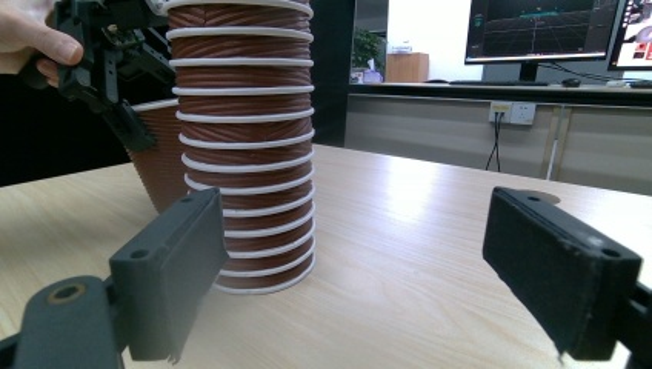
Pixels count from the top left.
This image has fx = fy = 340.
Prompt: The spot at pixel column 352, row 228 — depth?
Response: 0.3 m, roughly.

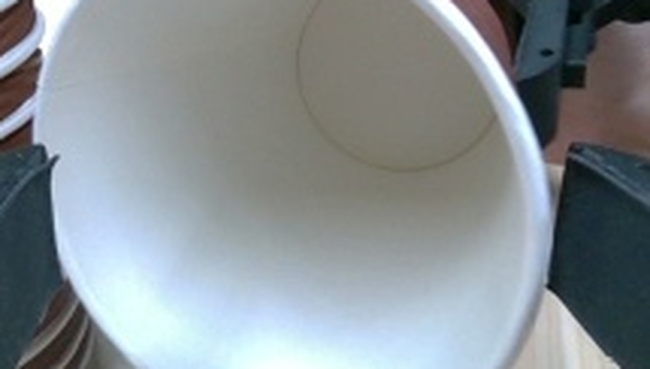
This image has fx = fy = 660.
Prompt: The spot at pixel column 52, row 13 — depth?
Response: 0.5 m, roughly.

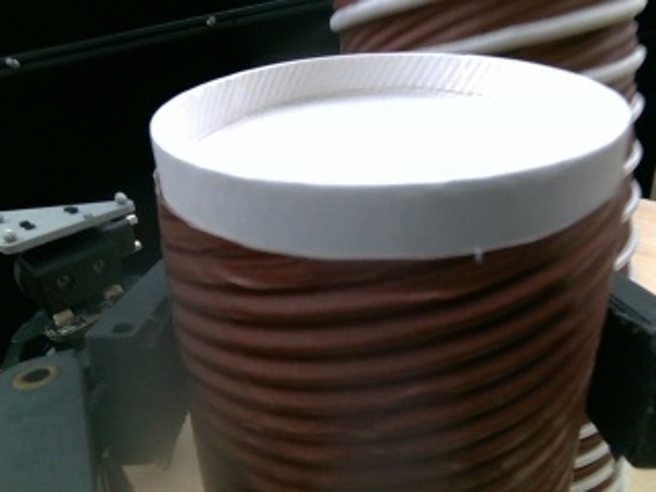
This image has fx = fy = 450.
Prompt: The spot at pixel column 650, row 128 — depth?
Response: 1.3 m, roughly.

